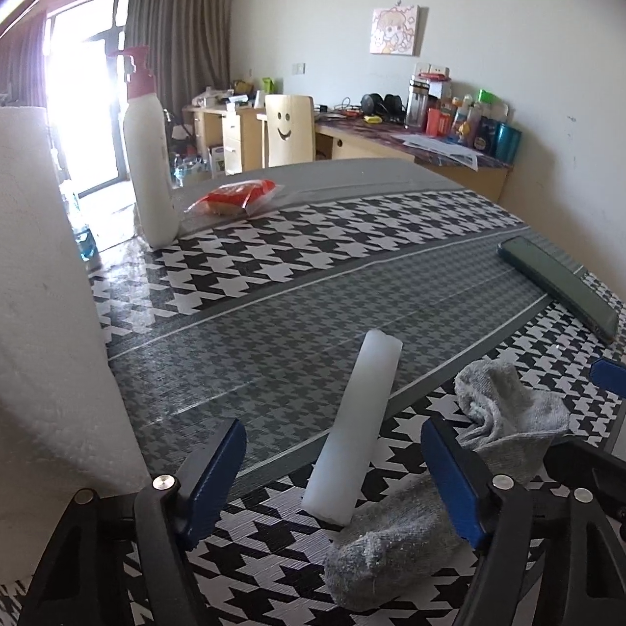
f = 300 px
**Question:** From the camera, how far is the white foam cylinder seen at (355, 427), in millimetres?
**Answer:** I'd estimate 135 mm.

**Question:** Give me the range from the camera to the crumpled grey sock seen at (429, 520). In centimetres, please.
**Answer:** 10 cm from the camera.

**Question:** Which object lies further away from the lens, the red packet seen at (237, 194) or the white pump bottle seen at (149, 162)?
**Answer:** That would be the red packet.

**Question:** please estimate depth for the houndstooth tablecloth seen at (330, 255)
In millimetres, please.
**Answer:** About 242 mm from the camera.

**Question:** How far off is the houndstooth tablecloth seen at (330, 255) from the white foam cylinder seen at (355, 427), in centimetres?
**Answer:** Roughly 15 cm in a straight line.

